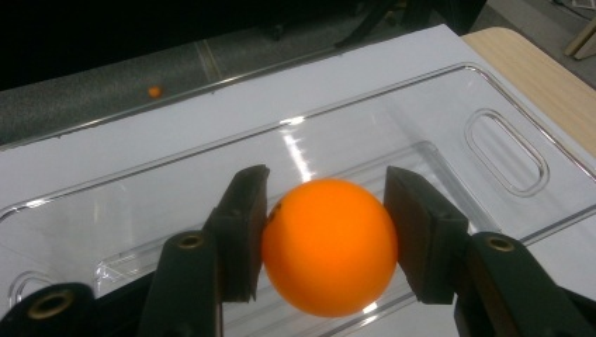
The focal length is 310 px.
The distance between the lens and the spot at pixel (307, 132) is 17.2 centimetres.
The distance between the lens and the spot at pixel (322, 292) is 7.7 centimetres.
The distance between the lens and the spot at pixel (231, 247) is 7.1 centimetres.
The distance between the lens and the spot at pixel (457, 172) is 22.0 centimetres.
